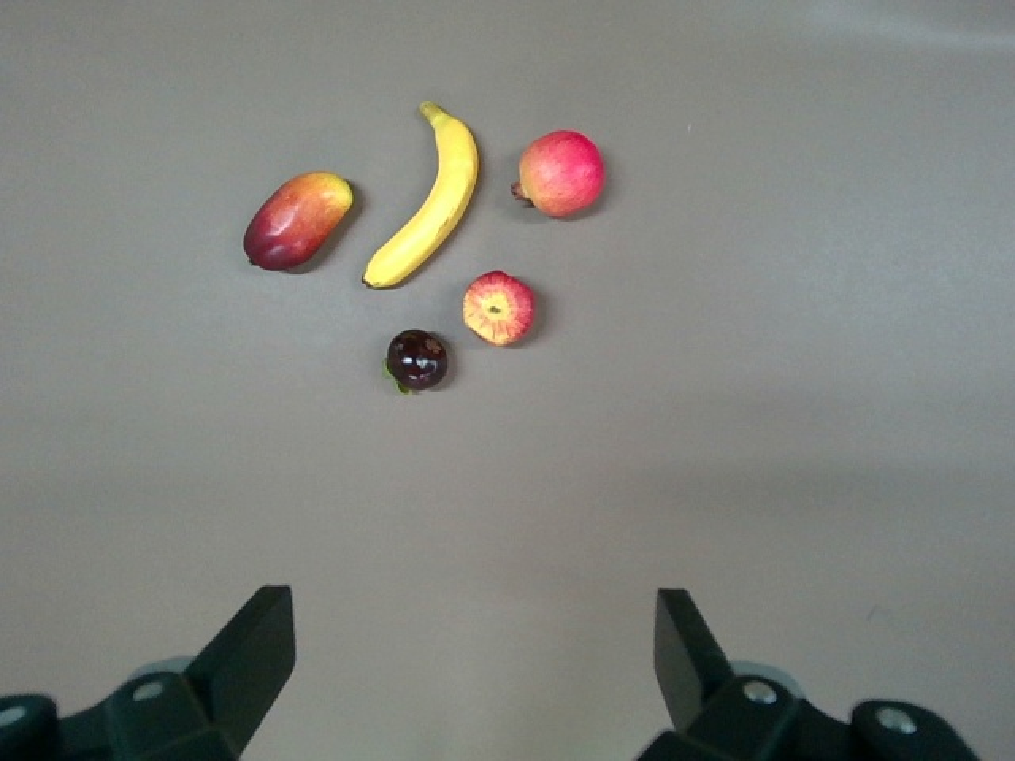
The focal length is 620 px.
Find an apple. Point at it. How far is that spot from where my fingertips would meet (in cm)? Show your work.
Where the fingertips would meet: at (474, 619), depth ≈ 16.4 cm
Apple: at (500, 308), depth ≈ 57.2 cm
Ahead = object depth − fingertip depth = 57.2 − 16.4 = 40.8 cm
Right of the fingertips ≈ -0.1 cm
Down from the fingertips ≈ -13.6 cm
Total distance = √(ahead² + right² + down²) = √(40.8² + (-0.1)² + (-13.6)²) = 43.0 cm
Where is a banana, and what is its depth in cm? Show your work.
Pixel: (425, 198)
Edge pixels: (403, 281), (457, 117)
Size in the image = √((457 − 403)² + (281 − 117)²) = 173 px
True size ≈ 16.7 cm
Depth = focal length × true size ÷ size in the image = 620 × 16.7 ÷ 173 = 59.8 cm
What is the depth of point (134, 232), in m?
0.655
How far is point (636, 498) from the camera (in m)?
0.640
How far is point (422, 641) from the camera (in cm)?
67.7
